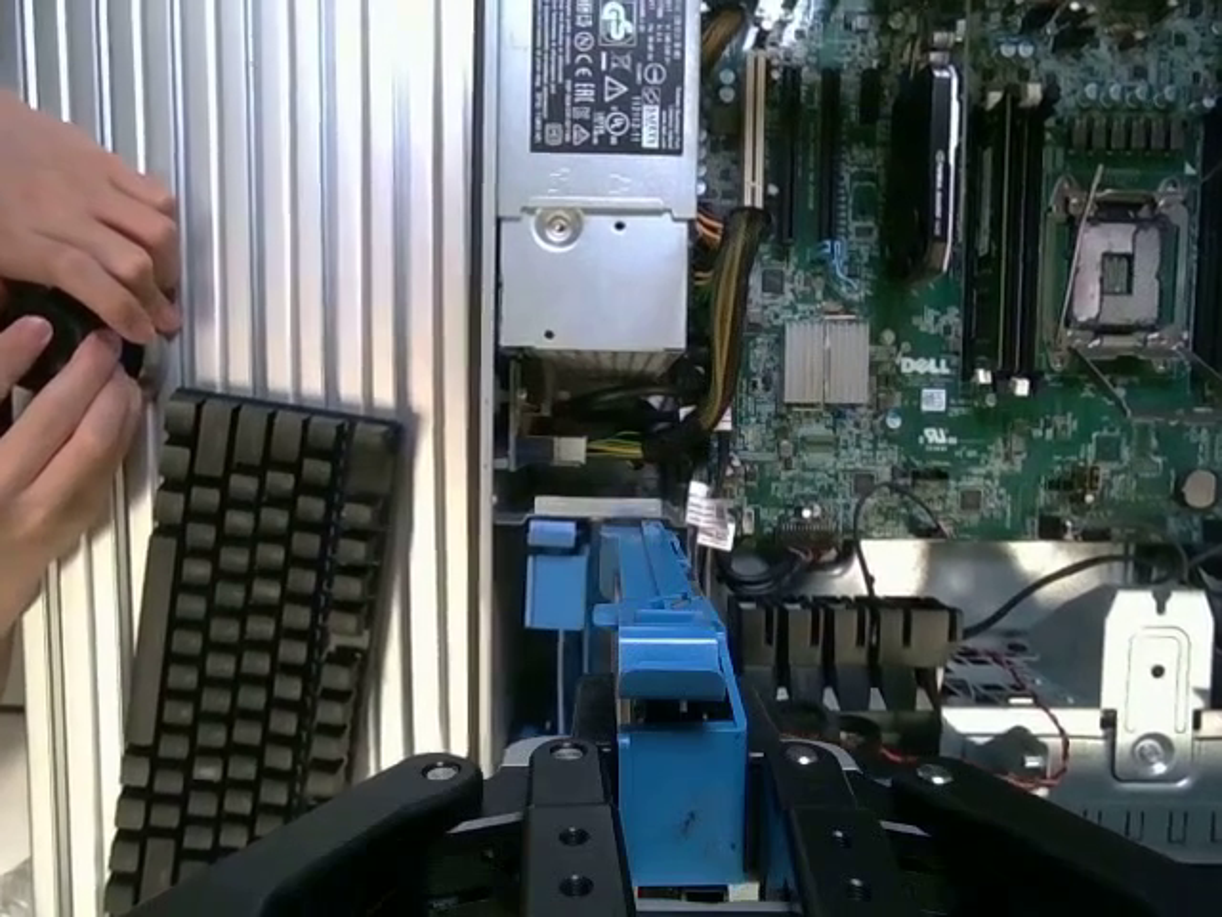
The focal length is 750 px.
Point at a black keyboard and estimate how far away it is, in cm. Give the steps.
Position in the image: (273, 514)
Endpoints: (137, 650), (362, 678)
Apparent size = sqrt((362 - 137)^2 + (678 - 650)^2) = 227 px
True size ≈ 12.2 cm
Depth = focal length * true size / apparent size = 750 * 12.2 / 227 = 40.3 cm
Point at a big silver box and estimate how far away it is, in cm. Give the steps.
Position in the image: (592, 220)
Endpoints: (497, 187), (694, 187)
Apparent size = 694 - 497 = 197 px
True size ≈ 6.5 cm
Depth = focal length * true size / apparent size = 750 * 6.5 / 197 = 24.7 cm
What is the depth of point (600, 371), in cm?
31.6
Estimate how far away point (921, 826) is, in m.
0.096
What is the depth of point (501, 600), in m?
0.285
